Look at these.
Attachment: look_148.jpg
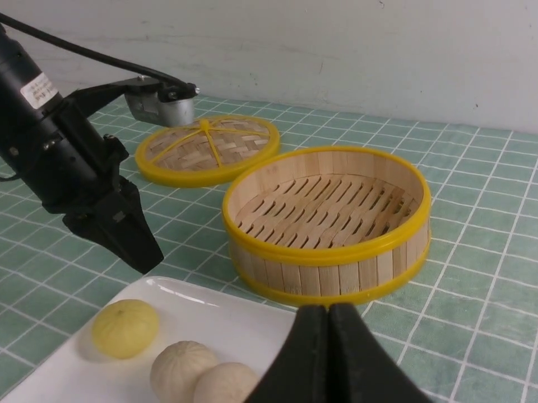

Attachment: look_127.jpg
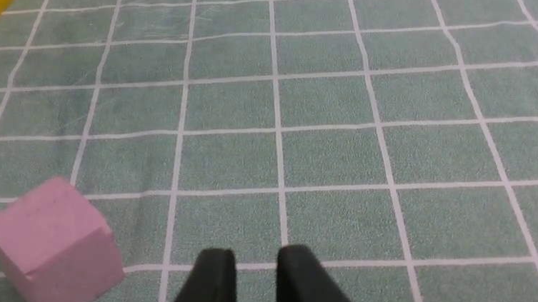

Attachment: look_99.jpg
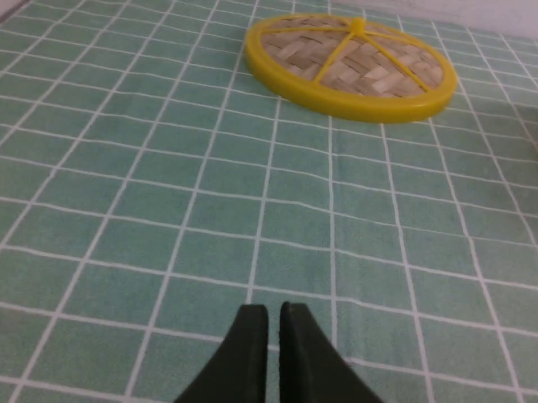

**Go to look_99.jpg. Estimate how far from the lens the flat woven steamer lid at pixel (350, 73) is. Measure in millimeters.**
487 millimetres.

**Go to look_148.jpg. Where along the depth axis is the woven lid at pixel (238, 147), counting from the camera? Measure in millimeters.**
Roughly 766 millimetres.

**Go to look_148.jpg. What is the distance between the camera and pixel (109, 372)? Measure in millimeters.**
Roughly 449 millimetres.

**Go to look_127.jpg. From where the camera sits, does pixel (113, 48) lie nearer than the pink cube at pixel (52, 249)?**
nope

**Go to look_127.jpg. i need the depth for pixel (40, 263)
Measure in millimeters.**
Approximately 218 millimetres.

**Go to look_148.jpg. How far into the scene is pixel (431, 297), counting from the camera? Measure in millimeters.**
Approximately 479 millimetres.

